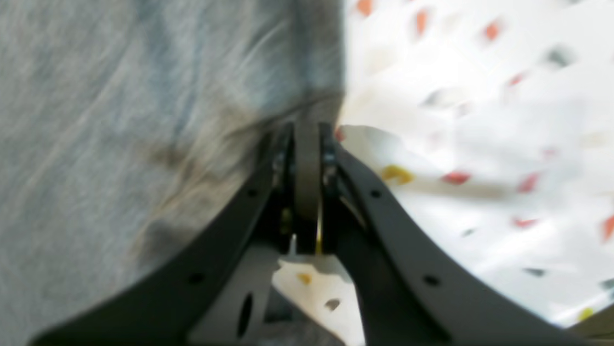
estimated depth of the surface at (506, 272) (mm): 136
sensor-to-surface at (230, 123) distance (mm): 143
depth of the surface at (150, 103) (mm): 152
